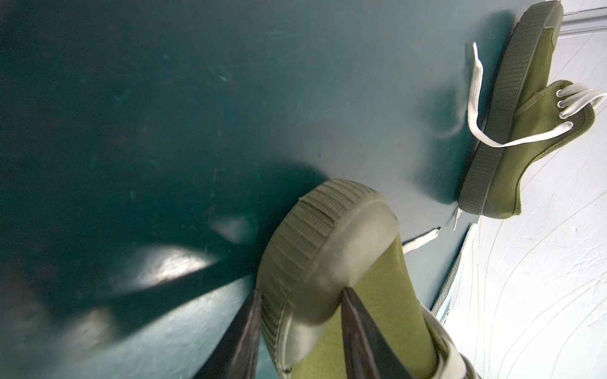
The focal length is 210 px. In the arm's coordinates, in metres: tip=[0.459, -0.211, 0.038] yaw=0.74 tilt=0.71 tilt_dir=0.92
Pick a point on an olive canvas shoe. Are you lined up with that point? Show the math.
Olive canvas shoe: pixel (328, 235)
Going straight down, the gripper lands at: (300, 303)
Error right in the image ≈ 0.007 m
Error up in the image ≈ 0.034 m
Image right, in the arm's axes = (cos(yaw), sin(yaw)) = (cos(0.74), sin(0.74)) = (0.738, 0.674)
Image up, in the arm's axes = (-sin(yaw), cos(yaw)) = (-0.674, 0.738)
Move = error right · image right + error up · image up = 0.007 · (0.738, 0.674) + 0.034 · (-0.674, 0.738) = (-0.018, 0.030) m
New position = tip + move = (0.459, -0.211) + (-0.018, 0.030) = (0.441, -0.181) m
Distance to move = √((-0.018)² + 0.030²) = 0.035 m
Lined up (within 0.02 m)? 0.035 ≥ 0.02, so no
